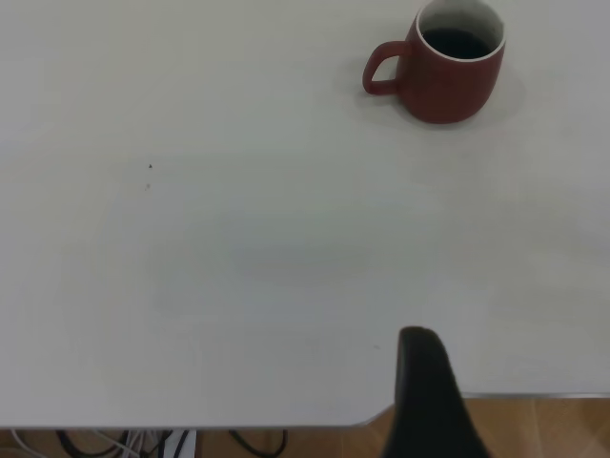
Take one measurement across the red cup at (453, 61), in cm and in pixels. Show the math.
Physical span ≈ 9.1 cm
Endpoints: (406, 37), (494, 83)
Span in the image = √((494 - 406)² + (83 - 37)²) = 99 px
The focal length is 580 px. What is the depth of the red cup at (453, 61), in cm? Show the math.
Depth = focal length · physical span / span in the image = 580 · 9.1 / 99 = 53.3 cm
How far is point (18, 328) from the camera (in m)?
0.49
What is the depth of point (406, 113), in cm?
58.2
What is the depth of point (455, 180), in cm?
54.7
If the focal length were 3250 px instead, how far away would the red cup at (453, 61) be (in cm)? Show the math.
Depth = focal length · physical span / span in the image = 3250 · 9.1 / 99 = 298.7 cm
